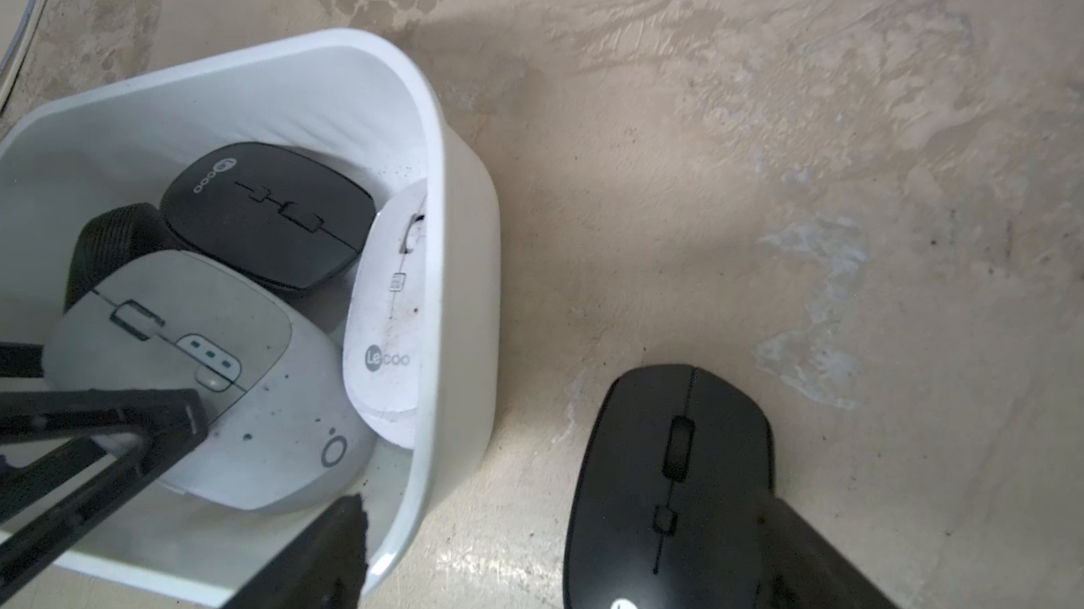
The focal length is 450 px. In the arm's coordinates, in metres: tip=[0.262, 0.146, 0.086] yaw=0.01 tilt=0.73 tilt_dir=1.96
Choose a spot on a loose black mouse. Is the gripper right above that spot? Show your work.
Loose black mouse: pixel (666, 499)
Spot straight below the gripper: (609, 477)
Offset right in the image ≈ 0.018 m
Offset up in the image ≈ -0.004 m
Image right, in the arm's axes = (cos(yaw), sin(yaw)) = (cos(0.01), sin(0.01)) = (1.000, 0.010)
Image up, in the arm's axes = (-sin(yaw), cos(yaw)) = (-0.010, 1.000)
Move = offset right × image right + offset up × image up = 0.018 × (1.000, 0.010) + (-0.004) × (-0.010, 1.000) = (0.018, -0.004) m
New position = tip + move = (0.262, 0.146) + (0.018, -0.004) = (0.280, 0.142) m
Length of the move = √(0.018² + (-0.004)²) = 0.018 m
Lined up (within 0.02 m)? 0.018 < 0.02, so yes
